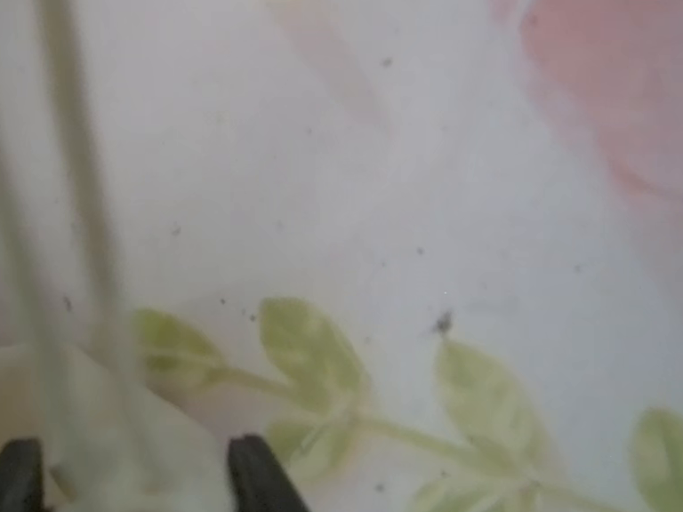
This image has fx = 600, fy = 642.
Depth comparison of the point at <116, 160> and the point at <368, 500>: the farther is the point at <368, 500>.
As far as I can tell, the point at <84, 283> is 11.7 centimetres from the camera.
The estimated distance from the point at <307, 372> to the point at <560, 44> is 7.3 centimetres.
